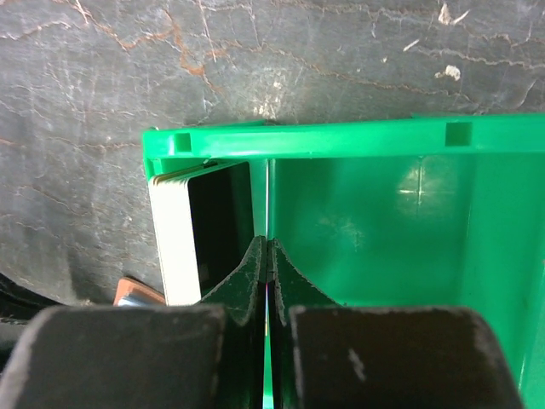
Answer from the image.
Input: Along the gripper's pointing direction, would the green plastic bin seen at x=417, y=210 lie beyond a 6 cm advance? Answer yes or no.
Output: No.
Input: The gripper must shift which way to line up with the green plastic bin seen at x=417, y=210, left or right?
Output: Right.
